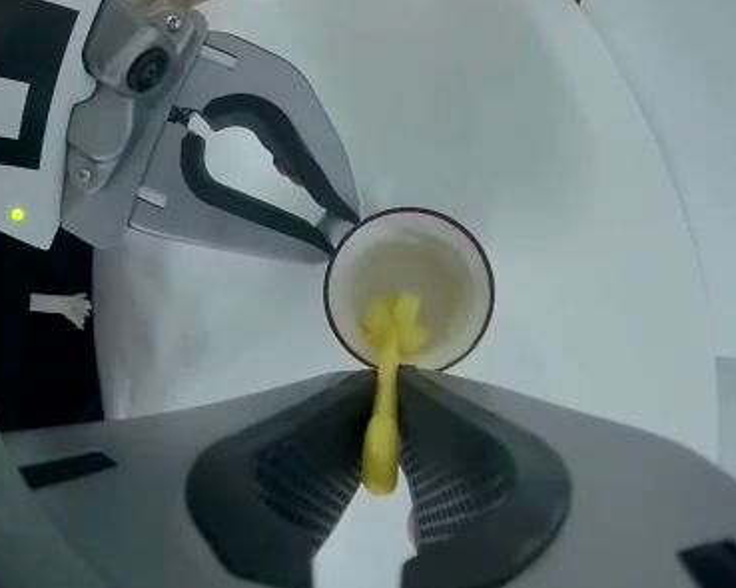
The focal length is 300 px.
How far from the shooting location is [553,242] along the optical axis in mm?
212

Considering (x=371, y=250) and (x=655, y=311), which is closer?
(x=371, y=250)

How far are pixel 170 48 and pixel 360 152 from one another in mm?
176

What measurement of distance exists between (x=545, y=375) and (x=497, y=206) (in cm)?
13.8

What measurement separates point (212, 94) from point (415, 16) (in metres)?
0.27

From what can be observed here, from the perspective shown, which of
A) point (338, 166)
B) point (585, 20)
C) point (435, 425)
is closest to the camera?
point (435, 425)

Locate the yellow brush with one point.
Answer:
(385, 377)

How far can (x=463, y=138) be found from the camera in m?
0.22

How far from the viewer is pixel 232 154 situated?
0.833ft

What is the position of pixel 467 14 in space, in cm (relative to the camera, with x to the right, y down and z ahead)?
(10.3, -28.4, 21.6)

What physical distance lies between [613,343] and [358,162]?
0.26 metres

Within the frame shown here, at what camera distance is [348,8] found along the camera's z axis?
0.774 ft

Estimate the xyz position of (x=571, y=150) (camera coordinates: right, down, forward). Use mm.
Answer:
(176, -116, 206)

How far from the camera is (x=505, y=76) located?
0.699 feet

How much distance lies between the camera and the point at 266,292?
0.816 feet

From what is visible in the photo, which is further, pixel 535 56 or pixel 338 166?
pixel 535 56

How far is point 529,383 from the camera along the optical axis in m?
0.22

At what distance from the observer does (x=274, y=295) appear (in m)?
0.25
